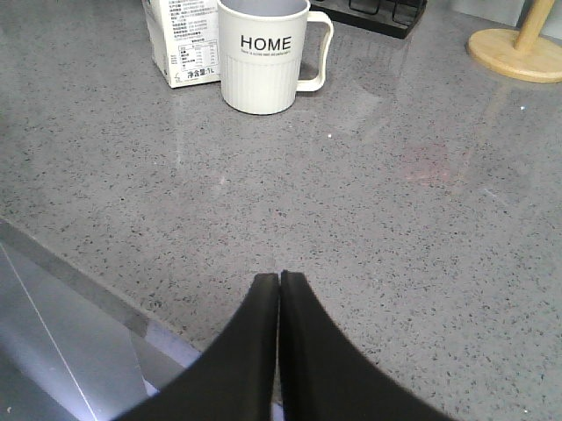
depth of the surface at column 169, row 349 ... 25.5 cm
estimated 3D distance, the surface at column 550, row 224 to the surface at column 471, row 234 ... 7.2 cm
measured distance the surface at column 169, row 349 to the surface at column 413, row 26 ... 55.9 cm
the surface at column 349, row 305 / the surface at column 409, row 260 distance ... 6.2 cm
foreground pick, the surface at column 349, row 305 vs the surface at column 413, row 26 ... the surface at column 349, row 305
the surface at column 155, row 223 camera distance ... 31.2 cm
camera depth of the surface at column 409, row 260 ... 30.6 cm
